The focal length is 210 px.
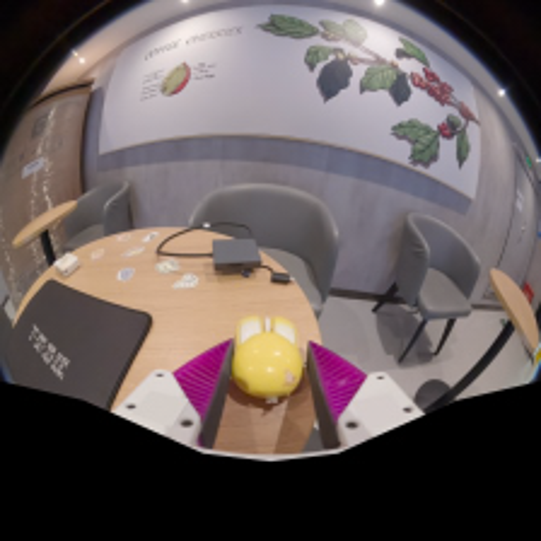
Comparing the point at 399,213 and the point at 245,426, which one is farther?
the point at 399,213

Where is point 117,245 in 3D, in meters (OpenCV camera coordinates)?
(-0.327, -0.052, 0.359)

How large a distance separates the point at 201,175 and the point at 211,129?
0.31 meters

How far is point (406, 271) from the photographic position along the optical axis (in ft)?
3.29

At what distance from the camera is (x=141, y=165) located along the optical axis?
117.5 cm

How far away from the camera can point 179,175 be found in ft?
3.97

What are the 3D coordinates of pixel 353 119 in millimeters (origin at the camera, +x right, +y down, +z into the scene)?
(455, -824, 870)

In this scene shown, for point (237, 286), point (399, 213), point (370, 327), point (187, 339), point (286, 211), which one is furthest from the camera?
point (370, 327)

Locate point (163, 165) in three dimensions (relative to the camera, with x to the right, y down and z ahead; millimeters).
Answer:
(-734, -709, 1173)

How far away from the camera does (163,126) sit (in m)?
0.99

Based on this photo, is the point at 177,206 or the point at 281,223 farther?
the point at 177,206

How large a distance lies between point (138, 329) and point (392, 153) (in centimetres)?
135.5

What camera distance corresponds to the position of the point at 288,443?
0.12 meters

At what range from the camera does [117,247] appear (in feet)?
1.15

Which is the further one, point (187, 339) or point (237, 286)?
point (237, 286)

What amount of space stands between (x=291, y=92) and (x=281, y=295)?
3.732 feet

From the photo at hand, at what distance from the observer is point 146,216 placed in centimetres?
141.1

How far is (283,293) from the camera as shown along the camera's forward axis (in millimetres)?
290

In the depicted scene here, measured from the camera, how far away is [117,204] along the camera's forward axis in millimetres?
1062

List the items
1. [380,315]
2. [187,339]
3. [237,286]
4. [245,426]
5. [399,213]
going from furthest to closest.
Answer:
[380,315] > [399,213] > [237,286] > [187,339] > [245,426]

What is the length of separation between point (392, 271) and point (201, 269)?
4.947 feet

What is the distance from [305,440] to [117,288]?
0.31 meters

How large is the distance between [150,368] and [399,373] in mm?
1352
